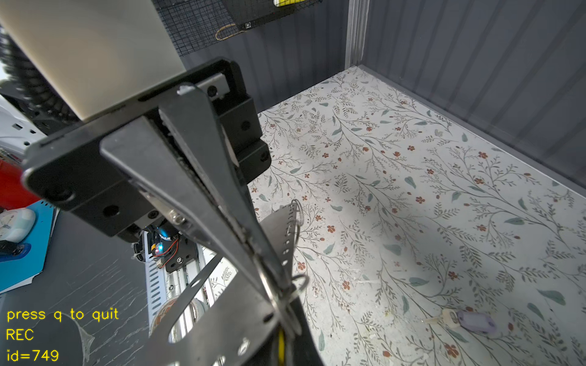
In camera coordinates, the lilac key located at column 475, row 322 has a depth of 12.3 inches.
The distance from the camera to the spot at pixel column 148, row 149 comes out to 2.9 inches.
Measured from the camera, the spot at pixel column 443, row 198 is 17.1 inches away.
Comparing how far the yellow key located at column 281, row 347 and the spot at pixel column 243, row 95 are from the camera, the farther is the spot at pixel column 243, row 95.
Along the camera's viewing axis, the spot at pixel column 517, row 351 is 11.6 inches out.
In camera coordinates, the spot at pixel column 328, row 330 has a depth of 13.5 inches.
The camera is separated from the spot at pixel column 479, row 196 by 16.6 inches.
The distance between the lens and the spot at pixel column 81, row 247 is 20.7 inches.
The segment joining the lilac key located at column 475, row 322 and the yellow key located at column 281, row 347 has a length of 16.6 inches.
